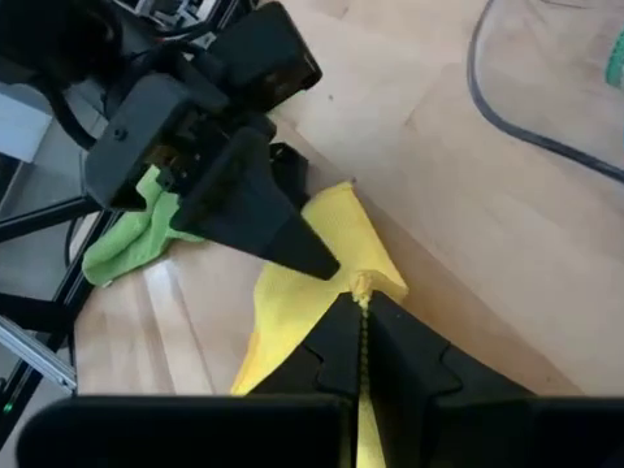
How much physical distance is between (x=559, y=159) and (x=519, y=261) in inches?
1.99

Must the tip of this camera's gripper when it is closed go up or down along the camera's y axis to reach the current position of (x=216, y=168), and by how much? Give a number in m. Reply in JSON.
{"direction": "up", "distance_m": 0.048}

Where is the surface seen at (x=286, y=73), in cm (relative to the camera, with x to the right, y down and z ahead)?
(-1.4, -8.9, 23.5)

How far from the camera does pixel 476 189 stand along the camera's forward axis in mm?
216

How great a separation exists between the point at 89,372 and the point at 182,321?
21.2 cm

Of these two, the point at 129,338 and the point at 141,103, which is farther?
the point at 129,338

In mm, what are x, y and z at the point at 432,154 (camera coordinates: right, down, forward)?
(70, -46, 243)

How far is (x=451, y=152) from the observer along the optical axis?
0.767 feet

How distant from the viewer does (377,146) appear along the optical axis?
27.8 cm

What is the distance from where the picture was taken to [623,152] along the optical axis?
0.172 m

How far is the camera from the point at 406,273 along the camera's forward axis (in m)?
0.232

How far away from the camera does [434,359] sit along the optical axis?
69mm

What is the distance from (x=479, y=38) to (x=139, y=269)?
42.2cm

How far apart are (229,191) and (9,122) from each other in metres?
5.650

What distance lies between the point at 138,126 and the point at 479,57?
0.189 meters

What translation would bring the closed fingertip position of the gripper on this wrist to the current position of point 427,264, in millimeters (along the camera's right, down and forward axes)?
(49, -3, 115)

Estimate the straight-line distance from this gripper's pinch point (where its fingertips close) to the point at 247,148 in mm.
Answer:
112

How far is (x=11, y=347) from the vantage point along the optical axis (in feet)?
1.759

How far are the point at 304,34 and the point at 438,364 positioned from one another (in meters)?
0.385

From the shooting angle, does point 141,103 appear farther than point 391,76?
No

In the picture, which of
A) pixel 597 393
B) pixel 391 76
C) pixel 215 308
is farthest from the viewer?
pixel 215 308

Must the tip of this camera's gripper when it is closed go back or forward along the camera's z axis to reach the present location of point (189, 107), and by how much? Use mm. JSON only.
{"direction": "forward", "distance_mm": 61}

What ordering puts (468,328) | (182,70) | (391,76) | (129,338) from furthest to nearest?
(129,338) > (391,76) > (182,70) > (468,328)

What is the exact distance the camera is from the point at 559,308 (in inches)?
6.76

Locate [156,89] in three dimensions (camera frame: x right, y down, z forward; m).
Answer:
(-0.064, -0.059, 0.173)

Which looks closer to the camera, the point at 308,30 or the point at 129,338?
the point at 308,30

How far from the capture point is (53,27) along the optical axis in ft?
0.586
